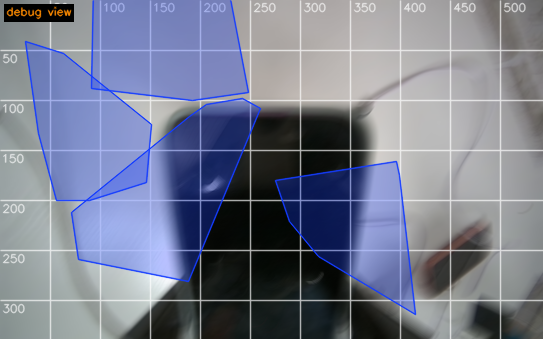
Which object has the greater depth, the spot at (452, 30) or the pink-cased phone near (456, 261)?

the pink-cased phone near (456, 261)

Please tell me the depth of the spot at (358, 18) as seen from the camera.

~212 mm

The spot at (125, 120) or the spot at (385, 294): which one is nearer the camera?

the spot at (125, 120)

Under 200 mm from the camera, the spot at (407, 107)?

no

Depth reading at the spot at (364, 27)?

~216 mm

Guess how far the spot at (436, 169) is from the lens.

~294 mm

